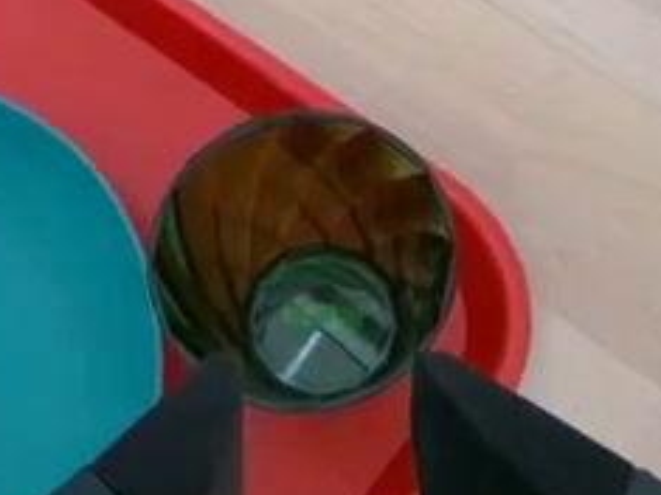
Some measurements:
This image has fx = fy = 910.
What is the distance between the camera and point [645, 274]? Roughly 37.3 centimeters
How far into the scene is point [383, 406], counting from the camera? Roughly 36.1 centimeters
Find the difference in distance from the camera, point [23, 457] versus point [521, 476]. Roughly 27.9 centimeters
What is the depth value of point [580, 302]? Roughly 37.2 centimeters
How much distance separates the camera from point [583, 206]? Roughly 38.3 centimeters
